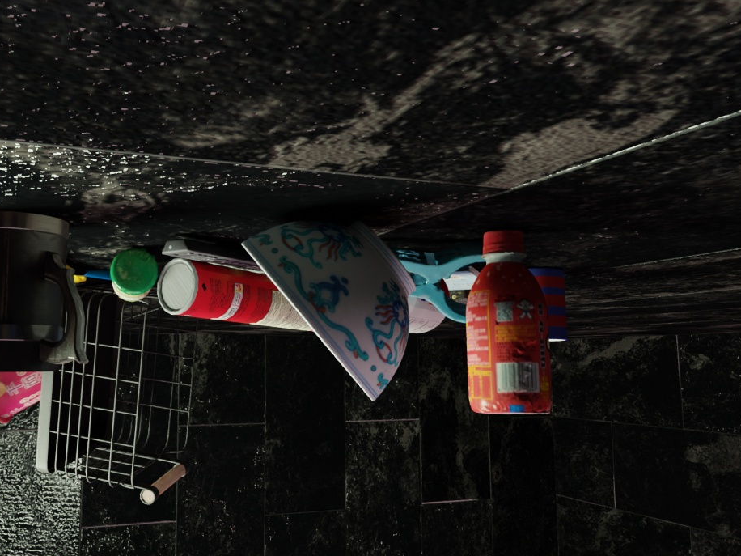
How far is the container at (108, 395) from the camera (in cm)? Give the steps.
Edge pixels: (145, 302), (145, 503)
Actual size across the view ~ 23.3 cm
Size in the image = 503 - 302 = 201 px
Focal length ~ 740 px
Depth = focal length * actual size / size in the image = 740 * 23.3 / 201 = 85.8 cm
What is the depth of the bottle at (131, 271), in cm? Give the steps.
Edge pixels: (133, 248), (133, 302)
Actual size across the view ~ 5.1 cm
Size in the image = 302 - 248 = 54 px
Depth = focal length * actual size / size in the image = 740 * 5.1 / 54 = 69.9 cm
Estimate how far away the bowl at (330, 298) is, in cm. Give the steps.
Edge pixels: (248, 238), (380, 395)
Actual size across the view ~ 14.5 cm
Size in the image = sqrt((380 - 248)**2 + (395 - 238)**2) = 205 px
Depth = focal length * actual size / size in the image = 740 * 14.5 / 205 = 52.3 cm
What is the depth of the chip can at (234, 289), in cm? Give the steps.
Edge pixels: (156, 295), (299, 314)
Actual size across the view ~ 14.0 cm
Size in the image = sqrt((299 - 156)**2 + (314 - 295)**2) = 144 px
Depth = focal length * actual size / size in the image = 740 * 14.0 / 144 = 71.9 cm
